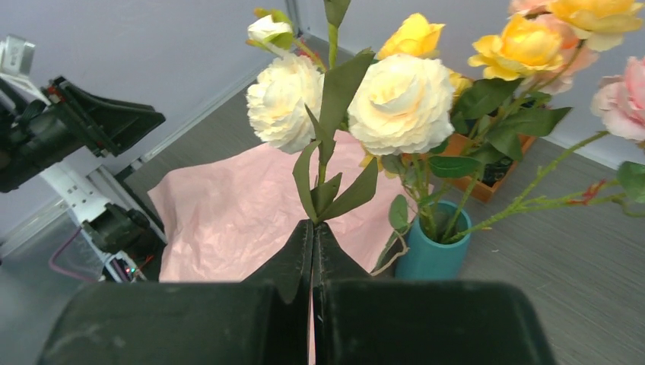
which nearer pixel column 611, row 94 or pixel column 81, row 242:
pixel column 611, row 94
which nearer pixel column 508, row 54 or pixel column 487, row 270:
pixel column 508, row 54
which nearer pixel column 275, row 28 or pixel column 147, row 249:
pixel column 275, row 28
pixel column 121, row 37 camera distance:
73.6 cm
